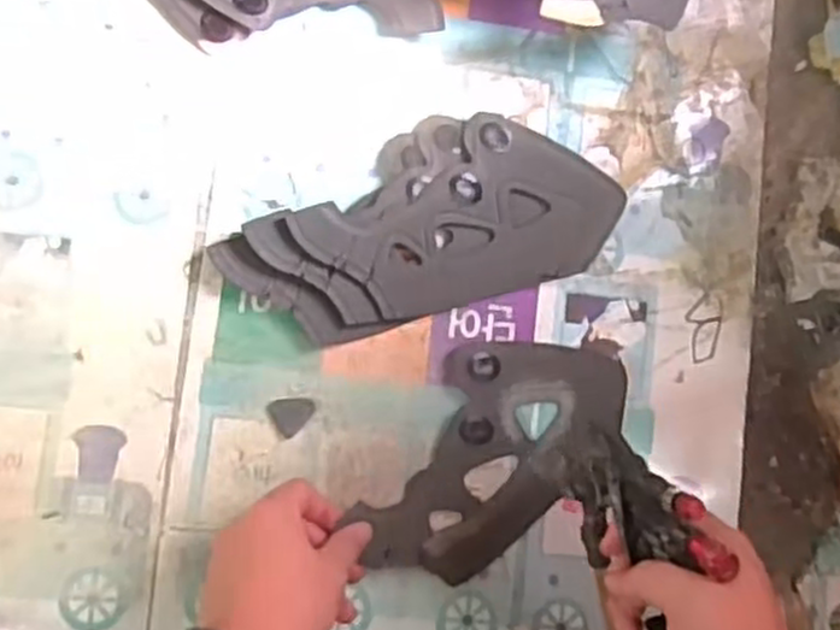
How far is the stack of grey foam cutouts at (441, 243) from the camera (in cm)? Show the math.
Endpoints: (222, 277), (595, 166)
Actual span ≈ 26.3 cm
Span in pixels = sqrt((595 - 222)^2 + (277 - 166)^2) = 389 px
Focal length ≈ 870 px
Depth = focal length * actual span / span in pixels = 870 * 26.3 / 389 = 58.8 cm
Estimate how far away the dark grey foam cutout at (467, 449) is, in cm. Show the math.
Endpoints: (576, 348), (373, 569)
Actual span ≈ 20.4 cm
Span in pixels = sqrt((576 - 373)^2 + (569 - 348)^2) = 300 px
Depth = focal length * actual span / span in pixels = 870 * 20.4 / 300 = 59.2 cm
